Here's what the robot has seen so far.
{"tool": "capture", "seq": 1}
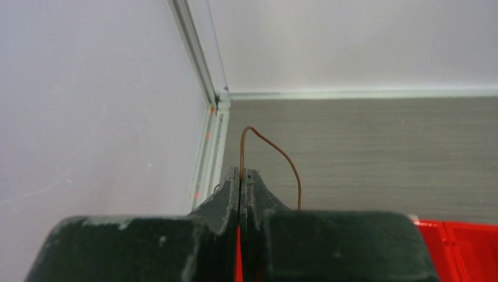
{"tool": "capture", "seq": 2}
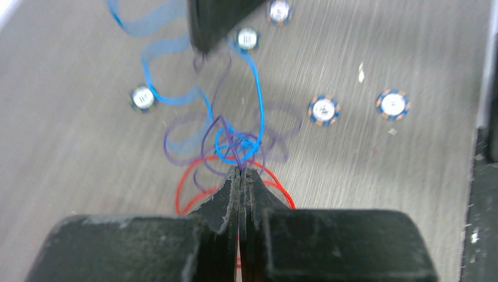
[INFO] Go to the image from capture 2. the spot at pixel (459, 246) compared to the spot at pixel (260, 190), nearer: the spot at pixel (260, 190)
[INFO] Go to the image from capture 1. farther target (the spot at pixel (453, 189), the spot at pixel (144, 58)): the spot at pixel (453, 189)
